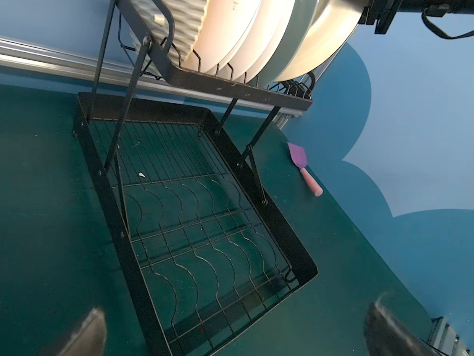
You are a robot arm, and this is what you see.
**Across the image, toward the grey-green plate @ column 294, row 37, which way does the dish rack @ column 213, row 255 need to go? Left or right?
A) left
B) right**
B

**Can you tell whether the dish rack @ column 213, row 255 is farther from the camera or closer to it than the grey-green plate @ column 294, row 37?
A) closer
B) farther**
B

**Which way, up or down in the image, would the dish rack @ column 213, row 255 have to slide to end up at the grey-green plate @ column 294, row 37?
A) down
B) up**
B

